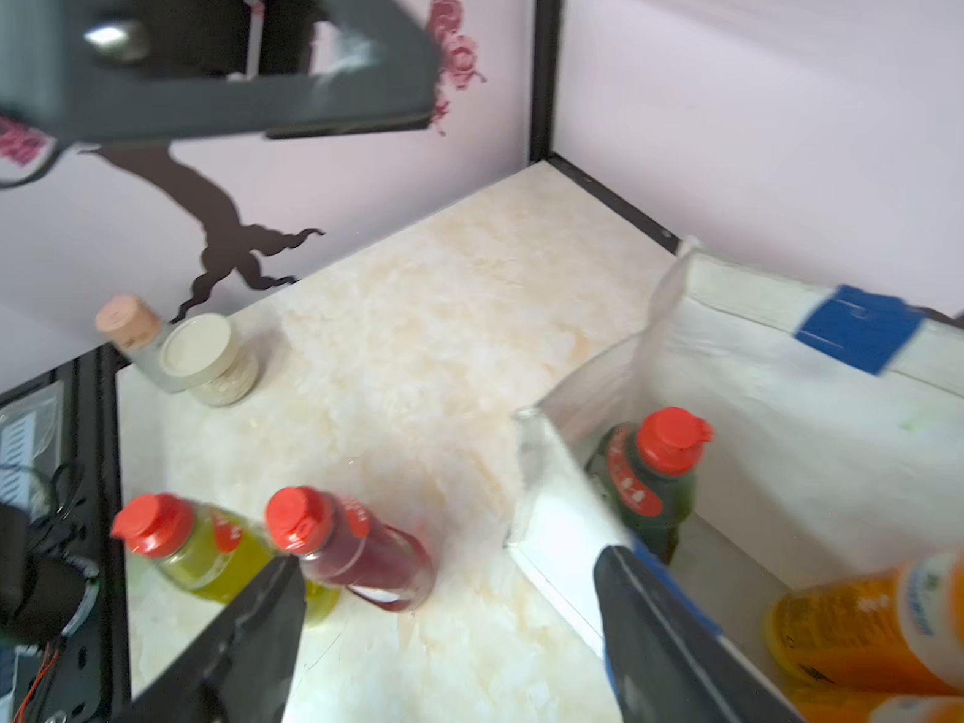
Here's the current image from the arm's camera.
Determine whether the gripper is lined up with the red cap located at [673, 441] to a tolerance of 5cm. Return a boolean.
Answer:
False
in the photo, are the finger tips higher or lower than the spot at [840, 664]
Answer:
Higher.
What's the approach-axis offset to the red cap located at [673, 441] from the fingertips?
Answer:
101mm.
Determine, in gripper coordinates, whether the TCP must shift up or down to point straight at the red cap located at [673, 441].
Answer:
Down.
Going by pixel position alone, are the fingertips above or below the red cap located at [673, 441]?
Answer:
Below.
